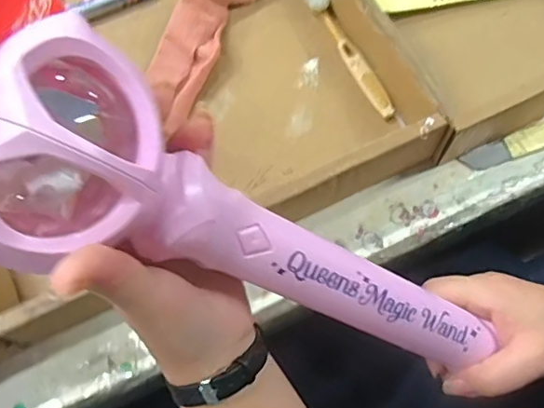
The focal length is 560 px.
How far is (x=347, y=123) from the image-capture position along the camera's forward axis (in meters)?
0.469

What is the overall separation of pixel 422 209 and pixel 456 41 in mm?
139

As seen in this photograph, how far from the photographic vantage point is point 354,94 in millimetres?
479

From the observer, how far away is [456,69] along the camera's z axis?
0.446m

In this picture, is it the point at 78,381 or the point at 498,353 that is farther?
the point at 78,381

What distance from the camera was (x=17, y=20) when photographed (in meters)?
0.352

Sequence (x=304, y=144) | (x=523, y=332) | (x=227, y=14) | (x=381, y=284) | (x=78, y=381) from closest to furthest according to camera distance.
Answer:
(x=381, y=284) < (x=523, y=332) < (x=78, y=381) < (x=304, y=144) < (x=227, y=14)

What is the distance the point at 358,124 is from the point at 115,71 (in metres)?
0.279

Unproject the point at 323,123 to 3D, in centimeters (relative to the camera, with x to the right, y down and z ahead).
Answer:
(4.2, -6.5, 47.4)

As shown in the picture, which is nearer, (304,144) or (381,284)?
(381,284)

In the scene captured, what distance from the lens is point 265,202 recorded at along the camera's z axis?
1.283 feet

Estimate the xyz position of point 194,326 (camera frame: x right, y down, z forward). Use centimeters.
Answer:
(-3.6, 5.7, 25.9)

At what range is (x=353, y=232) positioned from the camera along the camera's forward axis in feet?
1.439

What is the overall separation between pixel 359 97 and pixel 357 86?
0.035 feet

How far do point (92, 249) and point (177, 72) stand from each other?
308 mm

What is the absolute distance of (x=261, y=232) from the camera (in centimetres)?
26.4

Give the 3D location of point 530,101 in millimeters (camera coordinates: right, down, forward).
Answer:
(190, -74, 425)

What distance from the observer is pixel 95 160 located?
202 millimetres

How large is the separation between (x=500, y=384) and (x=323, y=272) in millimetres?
139

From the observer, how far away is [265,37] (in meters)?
0.511

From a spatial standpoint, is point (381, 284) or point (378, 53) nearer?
point (381, 284)

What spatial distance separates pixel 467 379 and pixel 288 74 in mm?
289

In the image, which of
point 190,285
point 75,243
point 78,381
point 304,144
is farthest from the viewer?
point 304,144
